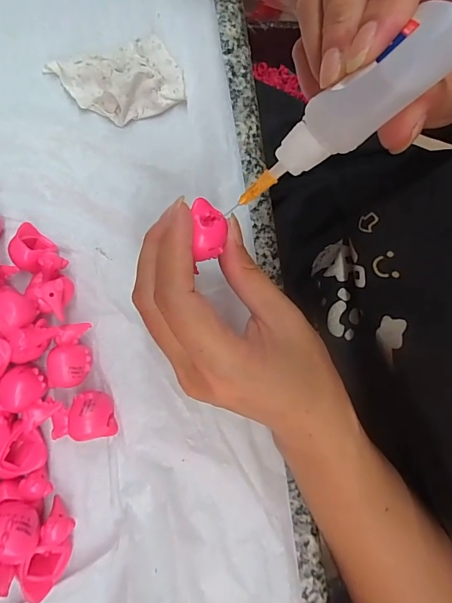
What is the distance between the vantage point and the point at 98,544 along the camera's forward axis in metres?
0.214

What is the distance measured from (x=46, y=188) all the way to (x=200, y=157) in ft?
0.320

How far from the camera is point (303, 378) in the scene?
16.9 centimetres

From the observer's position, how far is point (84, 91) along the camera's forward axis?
0.212 m

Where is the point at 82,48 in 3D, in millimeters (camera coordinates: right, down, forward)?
(-97, -170, 219)

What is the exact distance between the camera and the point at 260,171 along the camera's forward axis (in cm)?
25.1

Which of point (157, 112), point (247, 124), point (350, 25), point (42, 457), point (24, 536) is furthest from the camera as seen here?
point (247, 124)

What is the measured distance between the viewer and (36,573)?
0.199 meters

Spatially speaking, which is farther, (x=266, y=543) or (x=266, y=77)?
(x=266, y=77)

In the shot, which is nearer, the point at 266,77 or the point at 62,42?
the point at 62,42

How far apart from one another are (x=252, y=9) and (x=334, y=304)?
900mm

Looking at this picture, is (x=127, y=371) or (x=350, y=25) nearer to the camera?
(x=350, y=25)

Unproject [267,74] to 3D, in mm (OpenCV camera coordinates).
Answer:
(116, -638, 969)

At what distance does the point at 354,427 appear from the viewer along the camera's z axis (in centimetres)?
19.9

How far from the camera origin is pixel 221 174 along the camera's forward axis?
9.30 inches

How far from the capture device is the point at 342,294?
0.274 meters

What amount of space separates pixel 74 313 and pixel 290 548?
6.77 inches

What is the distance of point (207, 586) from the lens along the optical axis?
22.4 cm

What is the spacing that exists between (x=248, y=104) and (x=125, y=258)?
0.140 meters

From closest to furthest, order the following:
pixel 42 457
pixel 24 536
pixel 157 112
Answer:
pixel 24 536 < pixel 42 457 < pixel 157 112

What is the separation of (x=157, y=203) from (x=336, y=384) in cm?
13.7

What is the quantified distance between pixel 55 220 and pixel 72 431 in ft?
0.378

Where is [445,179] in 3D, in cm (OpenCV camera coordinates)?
(11.7, -6.8, 20.5)
